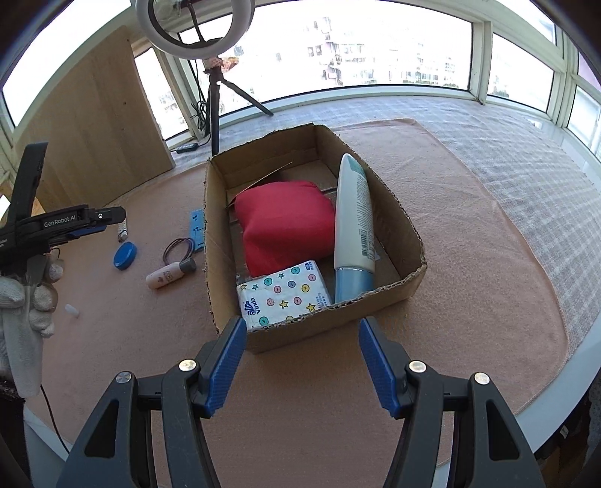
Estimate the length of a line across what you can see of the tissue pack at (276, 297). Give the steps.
Actual size ≈ 7.4 cm
Edges: (240, 309), (324, 282)
Size in pixels = sqrt((324 - 240)^2 + (309 - 282)^2) = 88 px
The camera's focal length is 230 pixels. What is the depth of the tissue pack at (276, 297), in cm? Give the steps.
Depth = focal length * actual size / size in pixels = 230 * 7.4 / 88 = 19.3 cm
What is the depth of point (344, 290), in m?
0.17
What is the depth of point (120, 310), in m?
0.25
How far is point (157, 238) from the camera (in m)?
0.32
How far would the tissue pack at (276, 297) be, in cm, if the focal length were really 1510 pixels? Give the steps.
Depth = focal length * actual size / size in pixels = 1510 * 7.4 / 88 = 127.0 cm
